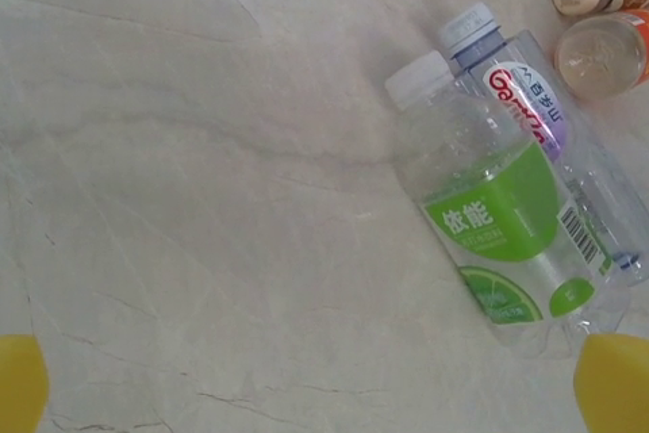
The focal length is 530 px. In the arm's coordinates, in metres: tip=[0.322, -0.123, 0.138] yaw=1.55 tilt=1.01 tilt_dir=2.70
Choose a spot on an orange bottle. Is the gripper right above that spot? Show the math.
Orange bottle: at (618, 53)
Going straight down, the gripper lands at: (124, 384)
Error right in the image: about 0.286 m
Error up in the image: about 0.208 m
Image right, in the arm's axes = (cos(yaw), sin(yaw)) = (cos(1.55), sin(1.55)) = (0.021, 1.000)
Image up, in the arm's axes = (-sin(yaw), cos(yaw)) = (-1.000, 0.021)
Move = error right * image right + error up * image up = 0.286 * (0.021, 1.000) + 0.208 * (-1.000, 0.021) = (-0.202, 0.290) m
Goal = tip + move = (0.322, -0.123) + (-0.202, 0.290) = (0.120, 0.167) m
Length of the move = sqrt((-0.202)^2 + 0.290^2) = 0.353 m
Lined up (within 0.02 m)? 0.353 >= 0.02, so no
